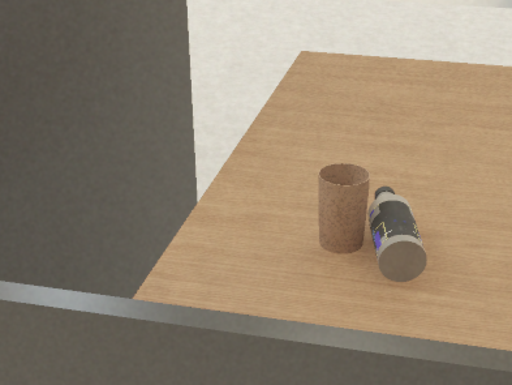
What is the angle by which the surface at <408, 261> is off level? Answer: 90 deg
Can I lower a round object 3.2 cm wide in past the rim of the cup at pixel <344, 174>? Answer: yes
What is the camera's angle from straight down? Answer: 63 deg
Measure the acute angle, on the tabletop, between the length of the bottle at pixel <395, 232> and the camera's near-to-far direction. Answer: 1 deg
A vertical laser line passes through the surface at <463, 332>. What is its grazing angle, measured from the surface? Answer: 90 deg
